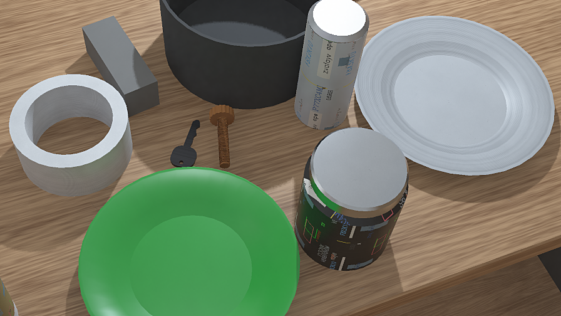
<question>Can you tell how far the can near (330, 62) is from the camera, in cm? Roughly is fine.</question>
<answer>Approx. 65 centimeters</answer>
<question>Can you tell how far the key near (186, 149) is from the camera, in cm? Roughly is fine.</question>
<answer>Approx. 71 centimeters</answer>
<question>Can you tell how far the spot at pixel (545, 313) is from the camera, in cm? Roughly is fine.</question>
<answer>Approx. 150 centimeters</answer>
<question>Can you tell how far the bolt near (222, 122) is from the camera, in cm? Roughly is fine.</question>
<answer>Approx. 71 centimeters</answer>
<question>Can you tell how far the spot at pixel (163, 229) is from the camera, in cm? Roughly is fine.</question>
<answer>Approx. 66 centimeters</answer>
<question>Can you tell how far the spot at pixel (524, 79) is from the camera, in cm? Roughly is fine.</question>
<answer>Approx. 78 centimeters</answer>
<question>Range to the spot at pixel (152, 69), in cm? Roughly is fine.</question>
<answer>Approx. 77 centimeters</answer>
